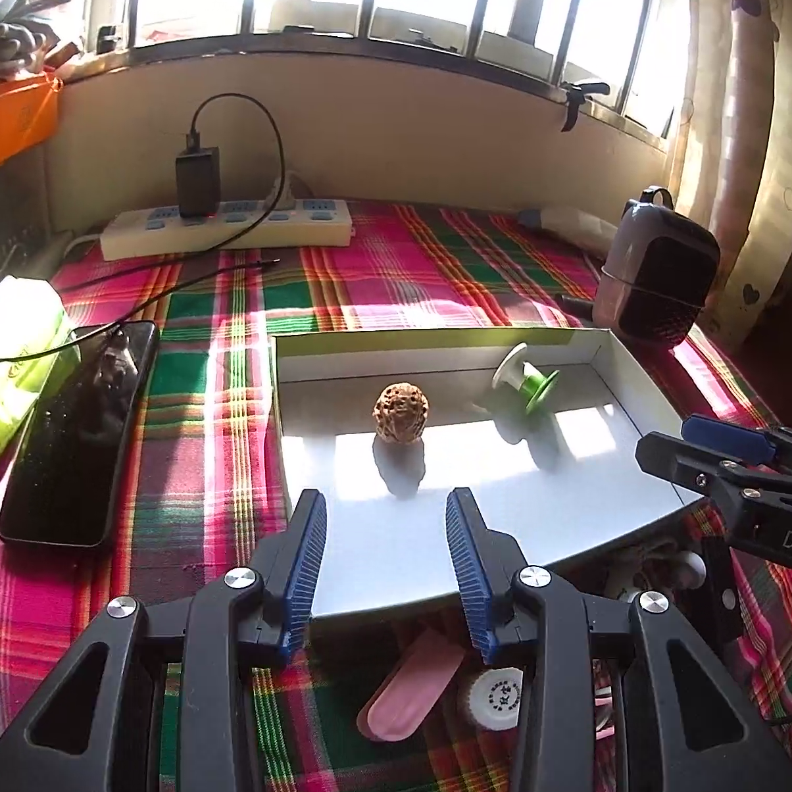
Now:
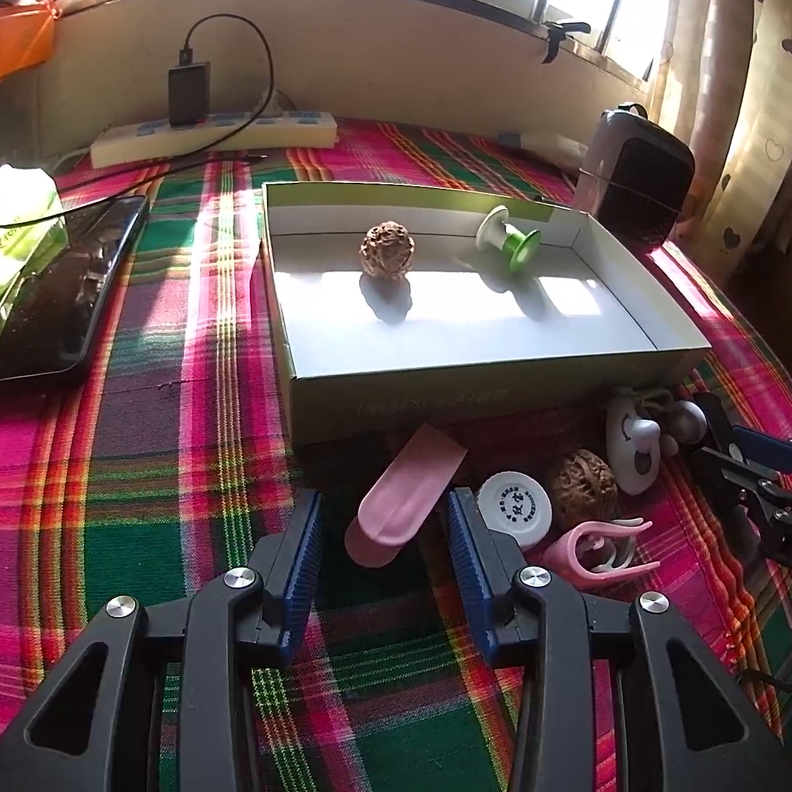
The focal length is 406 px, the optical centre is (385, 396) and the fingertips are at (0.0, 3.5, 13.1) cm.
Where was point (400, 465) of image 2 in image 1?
[404, 674]
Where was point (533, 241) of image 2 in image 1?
[552, 383]
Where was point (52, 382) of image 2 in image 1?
[81, 551]
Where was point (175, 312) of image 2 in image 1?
[192, 479]
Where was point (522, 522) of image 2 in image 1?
[507, 710]
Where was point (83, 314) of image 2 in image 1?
[103, 478]
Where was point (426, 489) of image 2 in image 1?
[427, 695]
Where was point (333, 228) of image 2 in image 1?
[348, 373]
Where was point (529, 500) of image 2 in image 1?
[516, 691]
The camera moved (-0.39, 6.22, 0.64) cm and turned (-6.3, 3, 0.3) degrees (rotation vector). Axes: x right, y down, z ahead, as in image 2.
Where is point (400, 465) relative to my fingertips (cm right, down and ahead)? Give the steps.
Match in image 1: (404, 674)
Lens distortion: too large to triangulate
Estimated depth ≈ 12.0 cm
Right of the camera = (x - centre x) · depth / focal length = (400 - 385) · 12.0 / 406 = 0.4 cm
Down from the camera = (y - centre y) · depth / focal length = (465 - 396) · 12.0 / 406 = 2.0 cm
From the fingertips = (right, down, depth) - fingertips = (0.4, 2.0, 12.0) - (0.0, 3.5, 13.1) = (0.4, -1.5, -1.1) cm
Between the fingers? maybe
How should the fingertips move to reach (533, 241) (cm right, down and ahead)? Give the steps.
Match in image 1: (552, 383)
Lens distortion: too large to triangulate
Estimated depth ≈ 22.4 cm
Right of the camera ≈ 9.1 cm
Down from the camera ≈ -9.5 cm
From the fingertips = (right, down, depth) - fingertips = (9.1, -9.5, 22.4) - (0.0, 3.5, 13.1) = (9.1, -13.0, 9.3) cm
Between the fingers? no
